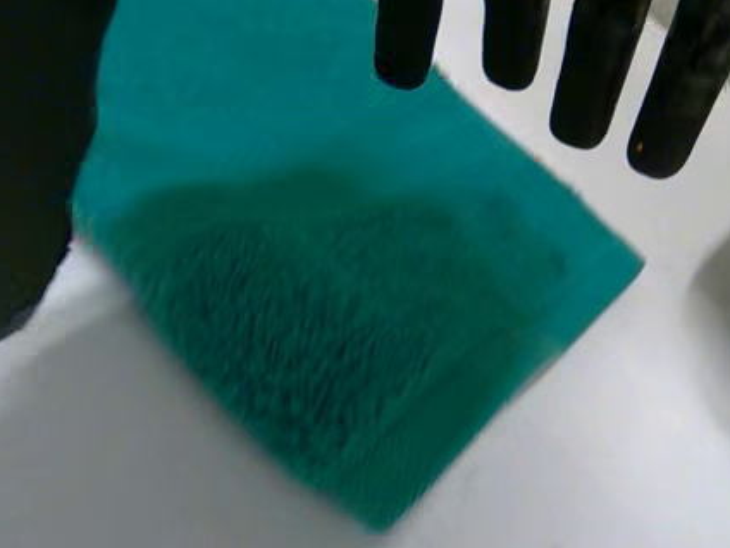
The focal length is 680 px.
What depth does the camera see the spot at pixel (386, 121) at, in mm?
I'd estimate 263 mm.
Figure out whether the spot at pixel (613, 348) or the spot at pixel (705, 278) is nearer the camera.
The spot at pixel (613, 348) is nearer the lens.
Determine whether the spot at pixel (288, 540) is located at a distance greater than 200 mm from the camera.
No
